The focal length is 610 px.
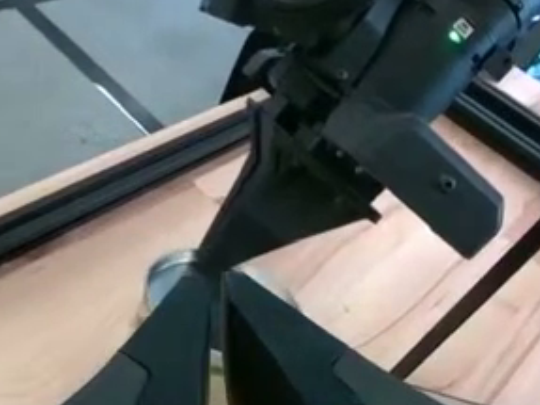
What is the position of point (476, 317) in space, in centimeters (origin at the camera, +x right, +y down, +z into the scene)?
(14.0, 8.0, 45.8)

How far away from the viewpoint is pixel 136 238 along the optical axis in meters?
0.390

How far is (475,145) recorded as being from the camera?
61.8cm

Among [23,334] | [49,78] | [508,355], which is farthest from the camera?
[49,78]

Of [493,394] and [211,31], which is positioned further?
[211,31]

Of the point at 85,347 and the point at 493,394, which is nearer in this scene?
the point at 85,347

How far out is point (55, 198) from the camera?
364 mm

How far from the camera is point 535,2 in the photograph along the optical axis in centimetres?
24.3

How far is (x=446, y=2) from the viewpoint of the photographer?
23.4 centimetres

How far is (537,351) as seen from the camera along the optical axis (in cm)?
45.6

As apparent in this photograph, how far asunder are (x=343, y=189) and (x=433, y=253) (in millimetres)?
263

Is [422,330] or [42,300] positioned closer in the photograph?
[42,300]

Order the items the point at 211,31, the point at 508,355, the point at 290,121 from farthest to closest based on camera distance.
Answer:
the point at 211,31 > the point at 508,355 > the point at 290,121

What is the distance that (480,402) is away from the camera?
407 mm

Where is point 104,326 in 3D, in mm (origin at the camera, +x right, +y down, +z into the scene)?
(-95, 71, 338)

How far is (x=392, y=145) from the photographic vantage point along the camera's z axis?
184 millimetres

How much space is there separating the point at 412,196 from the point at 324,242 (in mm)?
266

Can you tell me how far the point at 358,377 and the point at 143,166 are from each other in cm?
36.8

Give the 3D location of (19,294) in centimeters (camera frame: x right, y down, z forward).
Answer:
(-14.3, 5.3, 33.1)

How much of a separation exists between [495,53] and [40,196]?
0.853ft

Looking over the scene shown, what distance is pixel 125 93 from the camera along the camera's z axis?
1.877 meters

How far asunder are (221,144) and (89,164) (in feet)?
0.358

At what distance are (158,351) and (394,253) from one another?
412 mm
